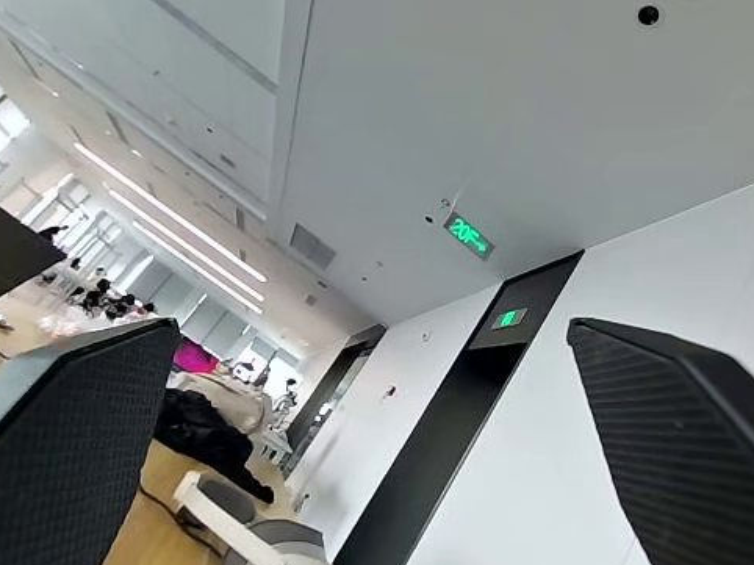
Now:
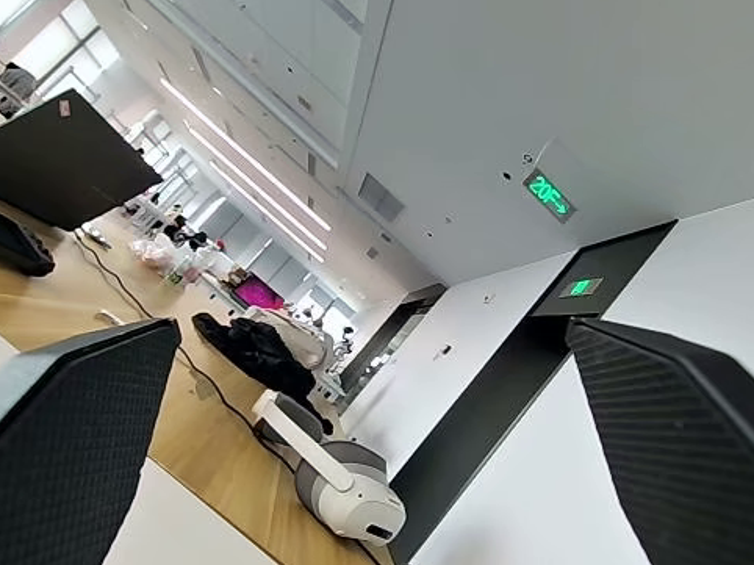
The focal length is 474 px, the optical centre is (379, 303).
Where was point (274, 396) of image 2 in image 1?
[197, 479]
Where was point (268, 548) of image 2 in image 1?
out of view
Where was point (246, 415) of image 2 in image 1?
[167, 503]
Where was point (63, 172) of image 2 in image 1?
out of view
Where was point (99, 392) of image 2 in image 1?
on the gripper
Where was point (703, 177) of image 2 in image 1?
[603, 209]
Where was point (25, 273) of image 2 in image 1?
out of view
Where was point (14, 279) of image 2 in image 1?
out of view
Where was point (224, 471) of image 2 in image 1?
out of view
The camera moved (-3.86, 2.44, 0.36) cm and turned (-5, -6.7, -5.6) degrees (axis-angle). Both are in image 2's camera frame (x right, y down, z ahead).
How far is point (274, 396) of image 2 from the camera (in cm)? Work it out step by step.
In image 1: (197, 479)
Lens distortion: small
Without the rotation = (197, 479) rotated by (5, 6.7, 5.6) degrees = (249, 413)
Disparity in x = 249 - 274 = -25 px
Pixels from centre = 249 - 379 = -130 px
Depth = (focal length * move right - pixels from centre * move ahead) / disparity = (474 * (-3.86) - (-130) * 0.36) / (-25) = (-1829.64 - (-46.8)) / (-25) = -1782.84 / (-25) = 71.3 cm
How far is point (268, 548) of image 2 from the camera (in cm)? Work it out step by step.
In image 1: out of view, so can't triangulate
Depth: about 44.9 cm
